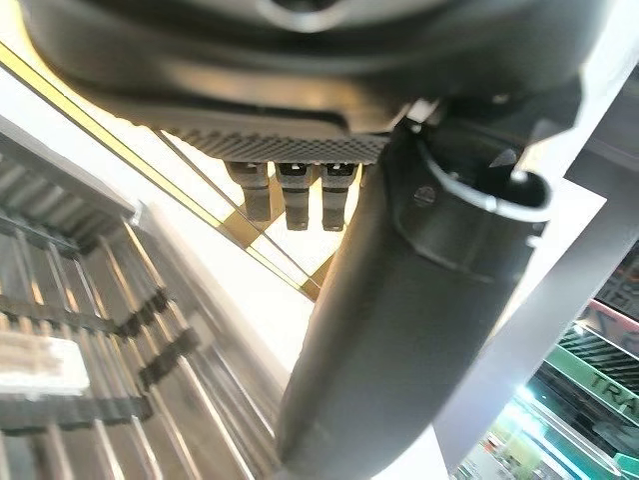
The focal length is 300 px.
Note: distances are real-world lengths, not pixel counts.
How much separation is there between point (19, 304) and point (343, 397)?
286mm

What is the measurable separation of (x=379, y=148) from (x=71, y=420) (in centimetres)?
25.1

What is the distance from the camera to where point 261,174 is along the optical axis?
0.12m

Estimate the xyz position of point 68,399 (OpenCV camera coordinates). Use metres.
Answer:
(-0.176, 0.096, 0.197)

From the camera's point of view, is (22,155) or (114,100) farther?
(22,155)

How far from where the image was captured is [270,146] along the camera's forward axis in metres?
0.07

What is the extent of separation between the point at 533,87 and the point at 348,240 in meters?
0.04

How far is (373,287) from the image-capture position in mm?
64

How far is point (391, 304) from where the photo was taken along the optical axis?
63mm

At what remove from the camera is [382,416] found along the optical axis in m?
0.08

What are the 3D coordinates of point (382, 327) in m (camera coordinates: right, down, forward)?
(0.011, 0.016, 0.066)

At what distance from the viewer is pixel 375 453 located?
0.276 ft

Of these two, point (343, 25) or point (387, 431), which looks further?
point (387, 431)

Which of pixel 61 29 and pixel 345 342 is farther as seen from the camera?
pixel 345 342

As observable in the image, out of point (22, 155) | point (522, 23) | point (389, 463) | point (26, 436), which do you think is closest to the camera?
point (522, 23)

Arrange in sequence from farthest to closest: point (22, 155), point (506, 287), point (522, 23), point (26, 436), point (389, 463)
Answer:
point (22, 155), point (26, 436), point (389, 463), point (506, 287), point (522, 23)

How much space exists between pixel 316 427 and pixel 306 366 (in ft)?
0.06

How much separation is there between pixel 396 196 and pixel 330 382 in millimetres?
49

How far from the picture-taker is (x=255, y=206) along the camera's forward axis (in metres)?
0.15

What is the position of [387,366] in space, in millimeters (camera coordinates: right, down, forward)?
(13, 26, 70)

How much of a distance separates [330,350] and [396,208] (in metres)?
0.04

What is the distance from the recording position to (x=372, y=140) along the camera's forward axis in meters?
0.06

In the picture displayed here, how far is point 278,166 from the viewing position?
0.14m
